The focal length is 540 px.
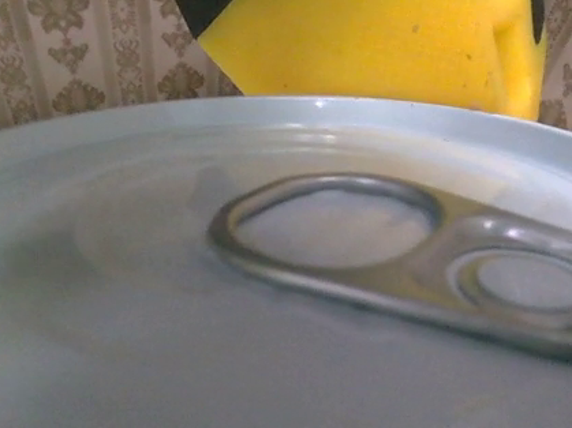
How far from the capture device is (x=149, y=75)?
722mm

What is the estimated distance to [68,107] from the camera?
70.1 centimetres

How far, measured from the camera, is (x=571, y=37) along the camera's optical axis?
724mm

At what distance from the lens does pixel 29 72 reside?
0.643m

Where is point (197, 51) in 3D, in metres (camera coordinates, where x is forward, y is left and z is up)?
(0.724, 0.122, 0.223)

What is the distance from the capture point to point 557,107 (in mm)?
770

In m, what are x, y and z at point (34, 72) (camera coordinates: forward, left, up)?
(0.645, 0.310, 0.174)

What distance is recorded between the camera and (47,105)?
26.99 inches

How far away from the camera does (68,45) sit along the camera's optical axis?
0.640 metres

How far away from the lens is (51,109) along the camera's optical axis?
694 millimetres

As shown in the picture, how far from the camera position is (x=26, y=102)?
26.36 inches

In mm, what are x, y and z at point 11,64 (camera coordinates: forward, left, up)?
(625, 329, 179)
